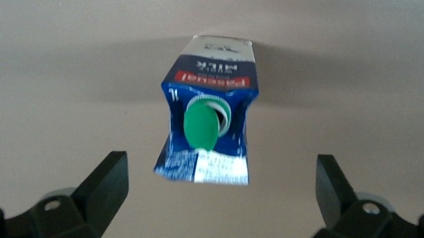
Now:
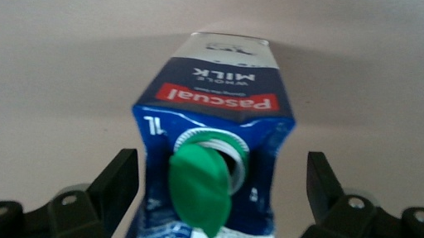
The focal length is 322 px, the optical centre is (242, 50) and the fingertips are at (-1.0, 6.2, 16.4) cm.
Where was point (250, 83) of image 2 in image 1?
[234, 71]
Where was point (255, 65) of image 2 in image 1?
[239, 60]
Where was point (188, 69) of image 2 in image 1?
[192, 62]
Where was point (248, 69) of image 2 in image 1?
[234, 62]
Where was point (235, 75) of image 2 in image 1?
[224, 66]
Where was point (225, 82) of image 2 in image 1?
[217, 70]
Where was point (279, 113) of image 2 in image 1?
[249, 88]
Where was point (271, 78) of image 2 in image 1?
[248, 68]
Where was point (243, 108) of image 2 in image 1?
[228, 85]
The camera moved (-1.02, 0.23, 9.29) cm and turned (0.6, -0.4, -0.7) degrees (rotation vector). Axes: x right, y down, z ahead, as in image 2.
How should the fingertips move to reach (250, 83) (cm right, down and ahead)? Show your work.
Match in image 1: (234, 71)
Lens distortion: small
Without the rotation = (234, 71) rotated by (-0.6, 0.4, 0.7) degrees = (236, 74)
Parallax in x = 236 − 250 = -14 px
Pixels from centre = 236 − 242 = -6 px
Depth = (focal length × move right − pixels from centre × move ahead) / parallax = (322 × (-1.02) − (-6) × 9.29) / (-14) = (-328.44 − (-55.74)) / (-14) = -272.7 / (-14) = 19.5 cm
Right of the camera = (x − centre x) × depth / focal length = (250 − 242) × 19.5 / 322 = 0.5 cm
Down from the camera = (y − centre y) × depth / focal length = (83 − 50) × 19.5 / 322 = 2.0 cm
From the fingertips = (right, down, depth) − fingertips = (0.5, 2.0, 19.5) − (-1.0, 6.2, 16.4) = (1.5, -4.2, 3.1) cm
Would the fingertips close on that exact spot? no
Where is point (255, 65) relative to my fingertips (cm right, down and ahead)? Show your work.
Match in image 1: (239, 60)
Lens distortion: small
Without the rotation = (239, 60) rotated by (-0.6, 0.4, 0.7) degrees = (241, 63)
Parallax in x = 241 − 255 = -14 px
Pixels from centre = 241 − 242 = -1 px
Depth = (focal length × move right − pixels from centre × move ahead) / parallax = (322 × (-1.02) − (-1) × 9.29) / (-14) = (-328.44 − (-9.29)) / (-14) = -319.15 / (-14) = 22.8 cm
Right of the camera = (x − centre x) × depth / focal length = (255 − 242) × 22.8 / 322 = 0.9 cm
Down from the camera = (y − centre y) × depth / focal length = (65 − 50) × 22.8 / 322 = 1.1 cm
From the fingertips = (right, down, depth) − fingertips = (0.9, 1.1, 22.8) − (-1.0, 6.2, 16.4) = (1.9, -5.1, 6.4) cm
Would the fingertips close on that exact spot? no
